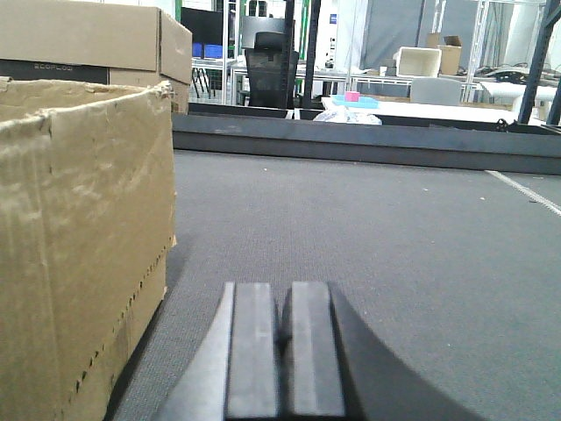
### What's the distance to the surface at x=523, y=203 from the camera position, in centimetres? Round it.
75 cm.

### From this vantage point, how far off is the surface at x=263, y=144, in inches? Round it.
44 in.

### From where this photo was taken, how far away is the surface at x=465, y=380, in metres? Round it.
0.33 m.

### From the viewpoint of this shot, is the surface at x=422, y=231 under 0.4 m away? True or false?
False.

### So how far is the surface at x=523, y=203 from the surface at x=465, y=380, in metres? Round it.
0.52 m.

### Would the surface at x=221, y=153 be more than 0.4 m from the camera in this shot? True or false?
True.

